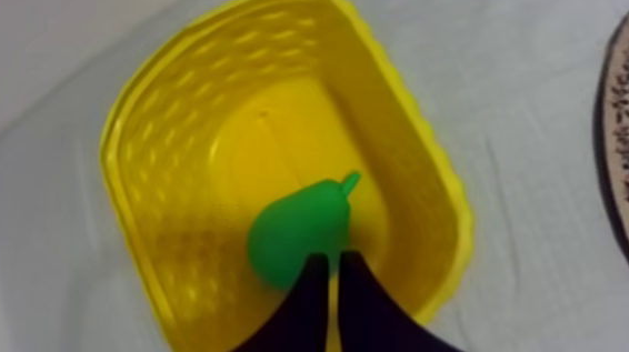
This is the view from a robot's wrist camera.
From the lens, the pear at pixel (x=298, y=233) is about 33.3 centimeters away.
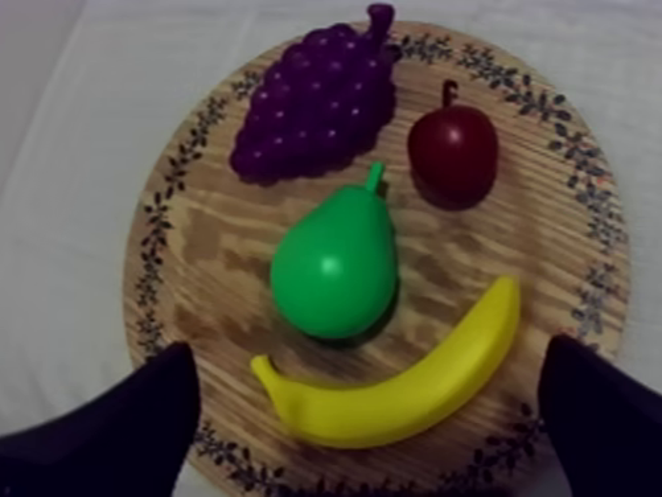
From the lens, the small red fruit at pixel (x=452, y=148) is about 25.6 centimeters away.
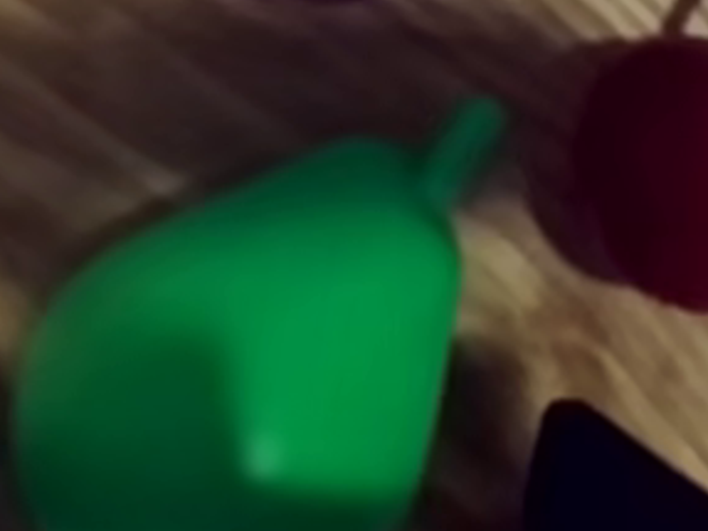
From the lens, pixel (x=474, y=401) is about 19.3 centimeters away.
